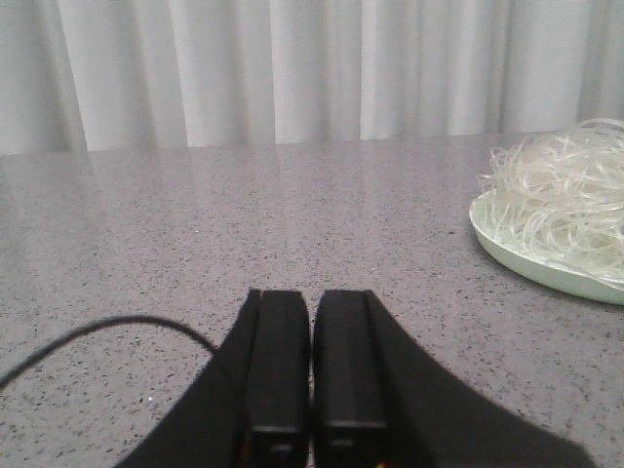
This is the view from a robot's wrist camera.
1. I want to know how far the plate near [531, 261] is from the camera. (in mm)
294 mm
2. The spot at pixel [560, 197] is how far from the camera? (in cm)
32 cm
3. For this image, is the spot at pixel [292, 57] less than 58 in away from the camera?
yes
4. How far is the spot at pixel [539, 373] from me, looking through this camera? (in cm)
23 cm
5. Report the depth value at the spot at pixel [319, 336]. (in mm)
100 mm
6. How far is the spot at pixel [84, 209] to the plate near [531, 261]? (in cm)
41 cm
